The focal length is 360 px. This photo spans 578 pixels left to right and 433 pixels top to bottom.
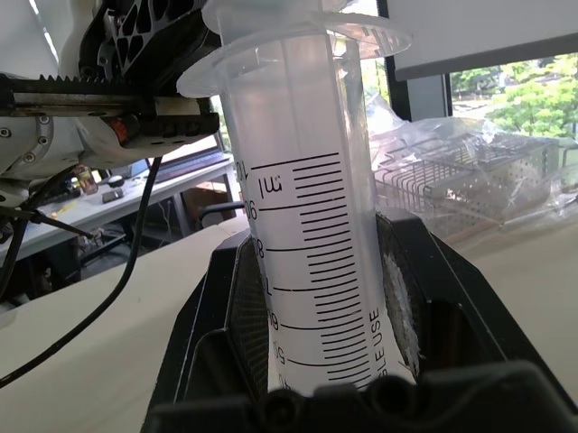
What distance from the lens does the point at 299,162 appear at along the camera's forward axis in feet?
0.257

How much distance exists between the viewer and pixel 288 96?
0.076 m

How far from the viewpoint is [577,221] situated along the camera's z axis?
0.374 m

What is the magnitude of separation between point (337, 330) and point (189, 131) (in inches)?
3.58

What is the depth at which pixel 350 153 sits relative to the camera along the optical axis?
0.264 feet

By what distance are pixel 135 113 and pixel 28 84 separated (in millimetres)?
30

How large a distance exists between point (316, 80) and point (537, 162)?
0.392 m

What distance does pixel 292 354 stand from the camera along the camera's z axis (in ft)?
0.302

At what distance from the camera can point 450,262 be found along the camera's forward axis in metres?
0.069

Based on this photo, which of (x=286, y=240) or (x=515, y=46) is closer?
(x=286, y=240)

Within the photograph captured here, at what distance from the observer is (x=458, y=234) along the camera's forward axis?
374 millimetres

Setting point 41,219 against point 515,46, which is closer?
point 41,219

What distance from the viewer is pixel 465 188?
0.383 m

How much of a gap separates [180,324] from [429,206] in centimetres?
37.8

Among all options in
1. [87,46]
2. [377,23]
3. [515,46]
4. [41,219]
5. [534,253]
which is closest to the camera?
[377,23]

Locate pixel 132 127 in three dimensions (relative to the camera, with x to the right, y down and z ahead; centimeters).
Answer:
(-5.3, -3.1, 12.3)

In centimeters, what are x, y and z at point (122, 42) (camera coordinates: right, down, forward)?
(-5.2, -5.6, 11.4)

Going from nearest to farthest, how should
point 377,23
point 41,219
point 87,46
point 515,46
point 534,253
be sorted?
point 377,23
point 87,46
point 41,219
point 534,253
point 515,46

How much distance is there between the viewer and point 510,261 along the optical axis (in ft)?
1.221

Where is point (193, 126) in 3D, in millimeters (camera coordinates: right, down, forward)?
(-34, -34, 135)

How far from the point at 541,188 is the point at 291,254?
1.330 ft

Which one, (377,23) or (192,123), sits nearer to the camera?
(377,23)

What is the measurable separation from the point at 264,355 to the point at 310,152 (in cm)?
4.9
